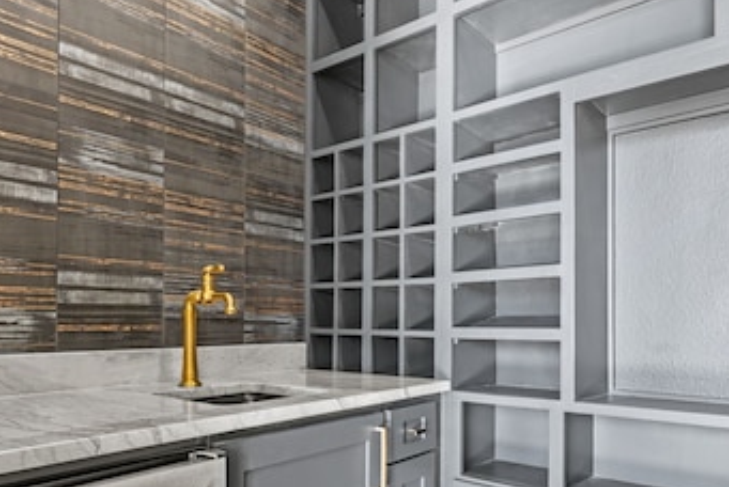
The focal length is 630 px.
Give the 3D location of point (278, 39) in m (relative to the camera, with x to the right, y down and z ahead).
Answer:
(-0.33, -0.77, 2.52)

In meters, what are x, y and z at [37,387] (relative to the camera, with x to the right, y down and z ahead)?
(-0.88, 0.39, 1.65)

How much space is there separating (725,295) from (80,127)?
1.94 metres

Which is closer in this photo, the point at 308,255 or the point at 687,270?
the point at 687,270

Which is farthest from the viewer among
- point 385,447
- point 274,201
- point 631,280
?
point 274,201

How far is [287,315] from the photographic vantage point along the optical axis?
247 centimetres

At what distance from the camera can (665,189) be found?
2.00 meters

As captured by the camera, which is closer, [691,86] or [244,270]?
[691,86]

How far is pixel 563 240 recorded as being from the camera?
1.88 meters

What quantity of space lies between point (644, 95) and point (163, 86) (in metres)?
1.47

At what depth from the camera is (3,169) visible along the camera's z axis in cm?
166

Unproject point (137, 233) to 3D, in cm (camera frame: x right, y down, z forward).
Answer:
(-70, -2, 194)

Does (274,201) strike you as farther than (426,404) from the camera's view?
Yes

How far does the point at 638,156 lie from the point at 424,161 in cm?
74

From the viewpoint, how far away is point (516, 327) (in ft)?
6.60

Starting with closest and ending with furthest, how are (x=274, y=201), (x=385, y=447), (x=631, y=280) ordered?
(x=385, y=447) → (x=631, y=280) → (x=274, y=201)

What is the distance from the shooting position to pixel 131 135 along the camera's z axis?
6.43ft

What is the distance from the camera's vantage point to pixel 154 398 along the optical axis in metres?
1.59

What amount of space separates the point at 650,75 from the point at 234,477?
4.90ft

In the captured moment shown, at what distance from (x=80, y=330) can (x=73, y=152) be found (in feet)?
1.65

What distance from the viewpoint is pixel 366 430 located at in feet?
5.45

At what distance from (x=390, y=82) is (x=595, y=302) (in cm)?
113

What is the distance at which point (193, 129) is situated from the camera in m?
2.15
